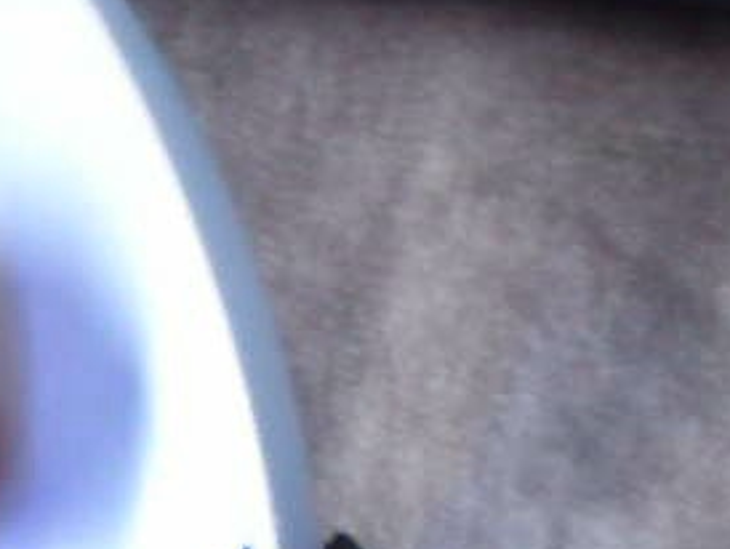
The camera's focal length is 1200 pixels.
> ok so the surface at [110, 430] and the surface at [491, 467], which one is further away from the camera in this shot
surface at [491, 467]
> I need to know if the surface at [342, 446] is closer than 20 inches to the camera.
yes
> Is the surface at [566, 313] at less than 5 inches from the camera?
no
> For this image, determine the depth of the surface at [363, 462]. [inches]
8.8
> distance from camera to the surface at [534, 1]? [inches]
8.0
